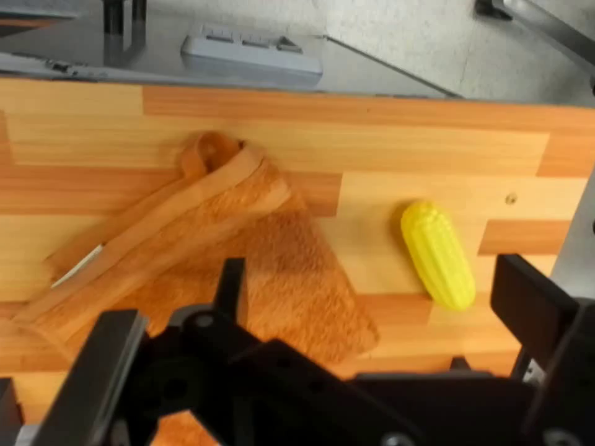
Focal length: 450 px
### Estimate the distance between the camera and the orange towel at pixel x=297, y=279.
28.4 cm

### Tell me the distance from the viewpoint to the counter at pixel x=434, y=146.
29.0 cm

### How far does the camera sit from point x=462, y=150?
29.5 cm

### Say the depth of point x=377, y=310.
34.2 cm

